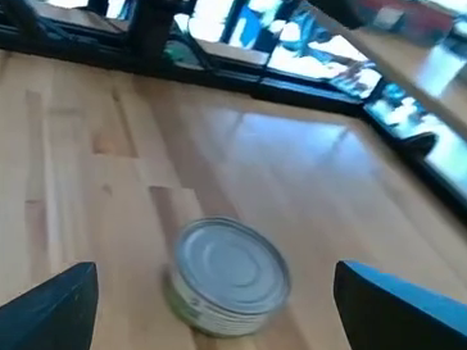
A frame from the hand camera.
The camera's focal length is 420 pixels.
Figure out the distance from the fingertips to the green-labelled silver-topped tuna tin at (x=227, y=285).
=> 6.5 in.
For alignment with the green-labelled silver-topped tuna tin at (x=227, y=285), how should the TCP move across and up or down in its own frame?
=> Right by 0.7 in / down by 3.4 in.
